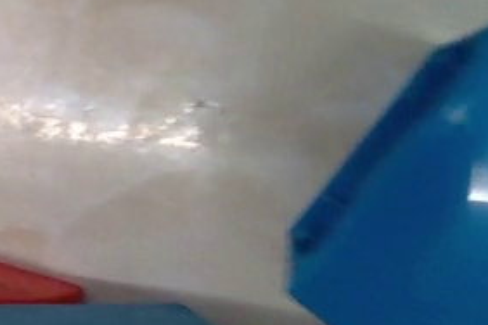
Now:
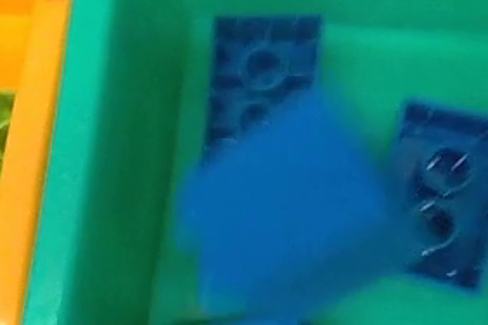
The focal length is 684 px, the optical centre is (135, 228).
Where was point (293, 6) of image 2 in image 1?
out of view
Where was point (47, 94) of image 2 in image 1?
out of view
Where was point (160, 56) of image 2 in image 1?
out of view
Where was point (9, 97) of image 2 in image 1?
out of view
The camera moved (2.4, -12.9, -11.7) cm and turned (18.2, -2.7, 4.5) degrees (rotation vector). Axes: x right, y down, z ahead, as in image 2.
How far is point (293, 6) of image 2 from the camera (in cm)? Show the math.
In image 1: out of view, so can't triangulate
Depth by eye ≈ 20.4 cm
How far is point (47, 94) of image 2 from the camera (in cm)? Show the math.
In image 1: out of view, so can't triangulate
Depth by eye ≈ 15.3 cm
